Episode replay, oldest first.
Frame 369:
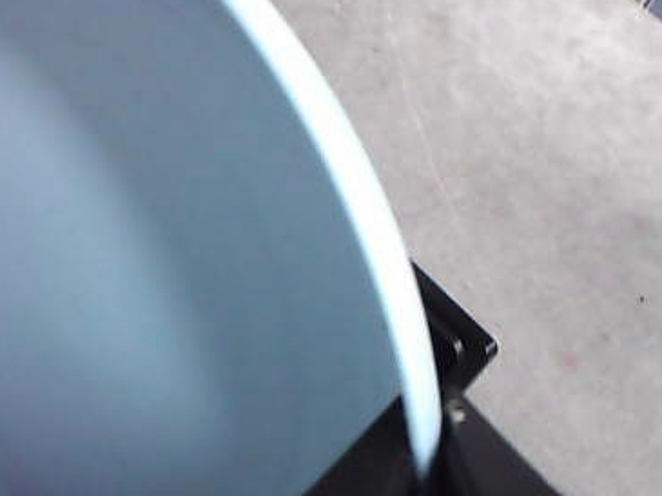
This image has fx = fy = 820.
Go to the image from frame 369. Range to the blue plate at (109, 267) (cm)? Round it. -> 17 cm.
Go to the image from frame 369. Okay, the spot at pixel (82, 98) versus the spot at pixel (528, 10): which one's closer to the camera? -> The spot at pixel (82, 98).
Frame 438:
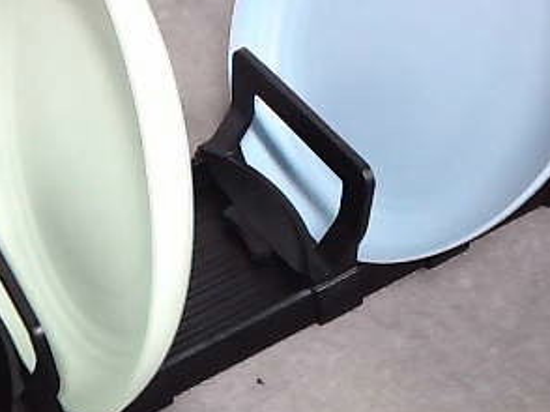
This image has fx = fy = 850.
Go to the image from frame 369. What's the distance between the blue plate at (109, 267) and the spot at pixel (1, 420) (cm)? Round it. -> 5 cm.
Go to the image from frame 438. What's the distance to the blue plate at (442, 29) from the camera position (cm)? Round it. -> 40 cm.
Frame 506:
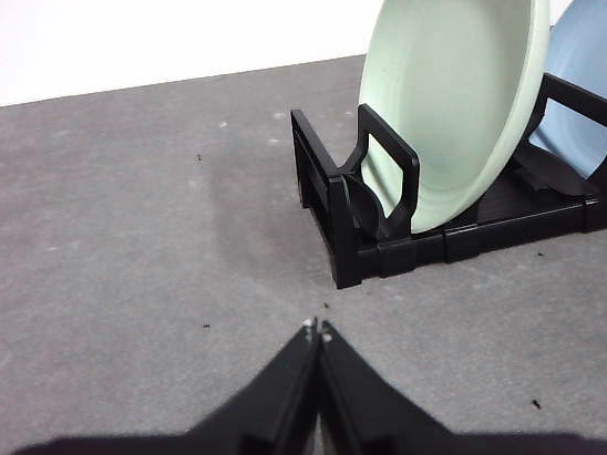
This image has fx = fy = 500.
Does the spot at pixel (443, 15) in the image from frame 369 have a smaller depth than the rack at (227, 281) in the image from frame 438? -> No.
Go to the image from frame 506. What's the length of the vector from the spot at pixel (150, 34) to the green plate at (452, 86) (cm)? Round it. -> 51 cm.
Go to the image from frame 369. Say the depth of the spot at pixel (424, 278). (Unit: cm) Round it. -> 33 cm.
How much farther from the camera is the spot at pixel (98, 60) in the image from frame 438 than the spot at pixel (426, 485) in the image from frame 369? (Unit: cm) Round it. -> 20 cm.
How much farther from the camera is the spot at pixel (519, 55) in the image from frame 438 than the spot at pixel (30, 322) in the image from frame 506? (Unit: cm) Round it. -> 6 cm.
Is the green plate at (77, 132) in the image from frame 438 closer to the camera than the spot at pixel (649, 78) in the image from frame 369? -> Yes.
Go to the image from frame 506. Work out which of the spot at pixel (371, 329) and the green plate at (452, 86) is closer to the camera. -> The spot at pixel (371, 329).
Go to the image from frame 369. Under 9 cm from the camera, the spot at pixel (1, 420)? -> No.
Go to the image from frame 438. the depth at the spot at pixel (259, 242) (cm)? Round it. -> 41 cm.
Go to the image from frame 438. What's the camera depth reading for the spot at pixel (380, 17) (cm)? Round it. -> 43 cm.
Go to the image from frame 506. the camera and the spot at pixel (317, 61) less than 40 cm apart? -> No.
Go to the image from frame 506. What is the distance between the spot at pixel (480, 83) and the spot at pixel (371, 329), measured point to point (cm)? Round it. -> 16 cm.
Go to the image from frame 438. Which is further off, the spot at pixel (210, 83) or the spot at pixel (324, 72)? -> The spot at pixel (210, 83).
